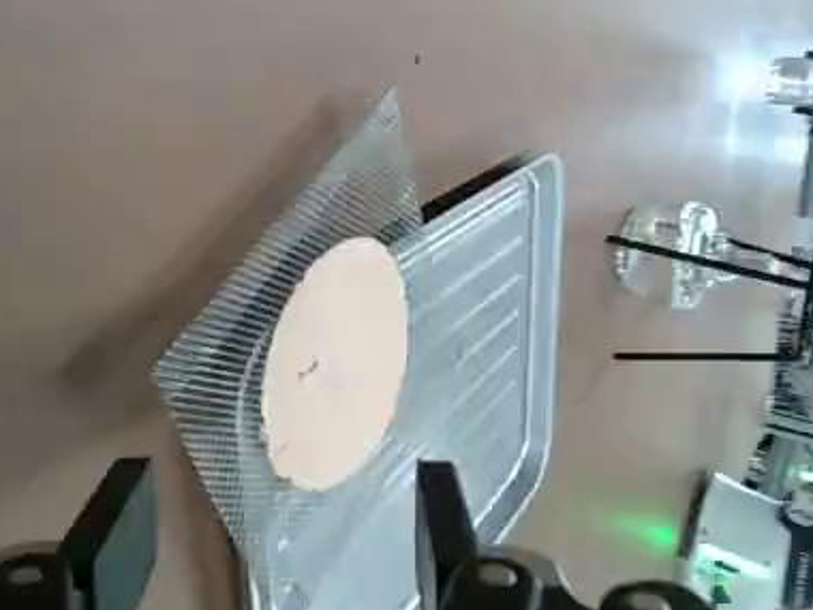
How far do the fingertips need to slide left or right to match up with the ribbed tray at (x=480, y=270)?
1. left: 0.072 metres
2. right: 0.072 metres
2
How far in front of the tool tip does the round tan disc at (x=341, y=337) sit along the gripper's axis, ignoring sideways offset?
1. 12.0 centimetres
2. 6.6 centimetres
1
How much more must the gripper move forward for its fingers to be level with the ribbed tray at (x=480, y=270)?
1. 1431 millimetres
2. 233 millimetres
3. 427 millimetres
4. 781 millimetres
2
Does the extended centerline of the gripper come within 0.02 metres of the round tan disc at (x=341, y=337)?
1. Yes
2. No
1
